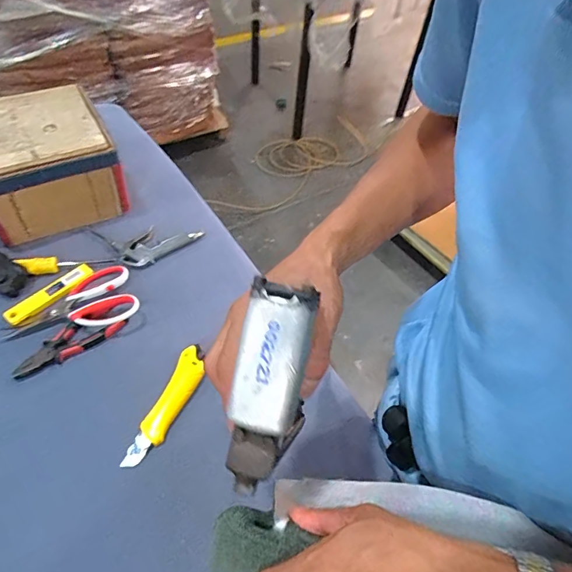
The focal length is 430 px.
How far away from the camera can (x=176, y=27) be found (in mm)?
1682

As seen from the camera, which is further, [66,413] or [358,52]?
[358,52]

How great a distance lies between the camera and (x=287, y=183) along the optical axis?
2041mm

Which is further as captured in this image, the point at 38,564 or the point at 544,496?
the point at 38,564

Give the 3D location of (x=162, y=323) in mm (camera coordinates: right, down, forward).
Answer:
(-178, 54, 606)

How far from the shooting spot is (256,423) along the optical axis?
0.257m

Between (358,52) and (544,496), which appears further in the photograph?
(358,52)

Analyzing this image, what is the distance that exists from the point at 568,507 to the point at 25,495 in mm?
502

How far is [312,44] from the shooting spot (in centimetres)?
185.9

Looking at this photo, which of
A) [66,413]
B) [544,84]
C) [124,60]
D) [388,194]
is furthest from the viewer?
[124,60]

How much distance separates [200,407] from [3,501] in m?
0.236

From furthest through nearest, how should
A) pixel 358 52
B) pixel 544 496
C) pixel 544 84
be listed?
pixel 358 52, pixel 544 496, pixel 544 84

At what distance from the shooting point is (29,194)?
63.5 cm

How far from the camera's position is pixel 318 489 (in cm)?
33.7

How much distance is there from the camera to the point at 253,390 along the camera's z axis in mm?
258

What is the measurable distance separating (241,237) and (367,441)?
1340 mm

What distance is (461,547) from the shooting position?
0.244 meters

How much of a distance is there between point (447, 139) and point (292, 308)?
232 mm

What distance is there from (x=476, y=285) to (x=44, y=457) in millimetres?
489

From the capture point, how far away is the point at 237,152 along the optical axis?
2.163 m

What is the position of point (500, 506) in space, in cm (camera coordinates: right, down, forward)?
(14.7, 15.3, 30.4)

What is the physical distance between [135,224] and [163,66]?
1305mm

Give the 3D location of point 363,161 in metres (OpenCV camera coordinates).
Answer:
(0.370, -0.606, 2.197)
